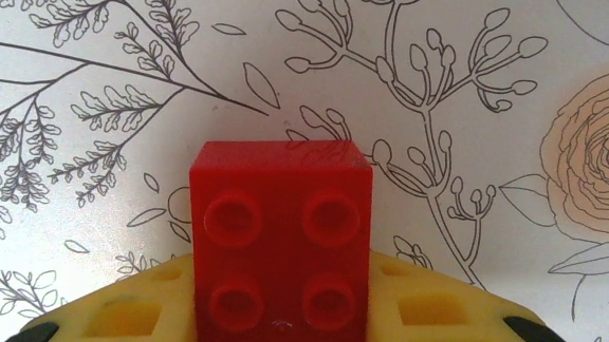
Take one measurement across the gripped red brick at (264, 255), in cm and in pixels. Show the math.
Actual size ≈ 3.0 cm
Edges: (194, 255), (369, 255)
Size in pixels = 369 - 194 = 175 px
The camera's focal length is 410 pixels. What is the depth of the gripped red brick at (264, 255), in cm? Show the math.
Depth = focal length · actual size / size in pixels = 410 · 3.0 / 175 = 7.0 cm
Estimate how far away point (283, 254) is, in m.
0.070
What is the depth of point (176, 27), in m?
0.083
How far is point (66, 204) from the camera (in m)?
0.091
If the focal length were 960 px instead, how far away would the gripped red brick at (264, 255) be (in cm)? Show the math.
Depth = focal length · actual size / size in pixels = 960 · 3.0 / 175 = 16.5 cm
